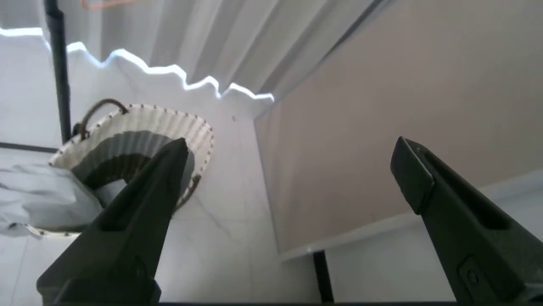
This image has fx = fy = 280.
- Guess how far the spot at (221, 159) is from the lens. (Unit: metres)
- Maybe 1.414 metres.
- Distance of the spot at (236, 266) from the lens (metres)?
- That's 1.216 metres.
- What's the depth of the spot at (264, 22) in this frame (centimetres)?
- 120.2 centimetres.
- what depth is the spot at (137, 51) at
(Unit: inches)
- 52.0 inches, roughly.
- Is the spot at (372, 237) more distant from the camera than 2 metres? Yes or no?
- no
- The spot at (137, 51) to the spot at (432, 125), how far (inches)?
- ~51.8 inches
